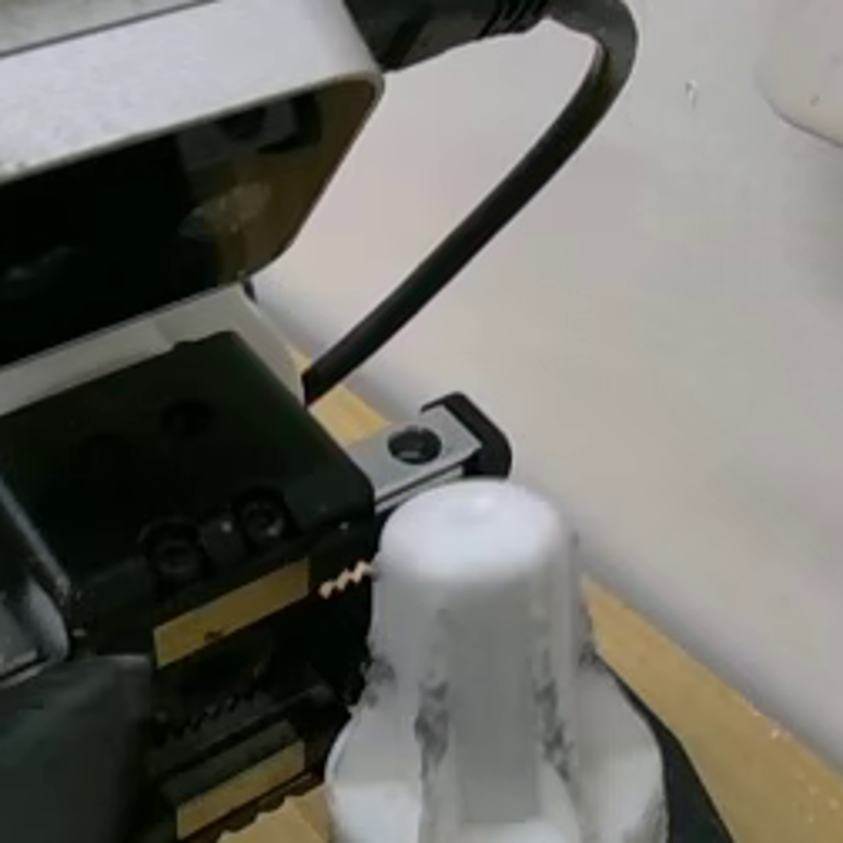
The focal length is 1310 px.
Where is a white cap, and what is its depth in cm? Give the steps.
Location: (496, 774)
Opposite edges: (328, 782), (658, 759)
Apparent size = sqrt((658 - 328)^2 + (782 - 759)^2) = 331 px
Actual size ≈ 2.6 cm
Depth = focal length * actual size / apparent size = 1310 * 2.6 / 331 = 10.3 cm
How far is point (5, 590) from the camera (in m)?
0.14
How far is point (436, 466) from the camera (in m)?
0.15
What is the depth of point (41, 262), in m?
0.11
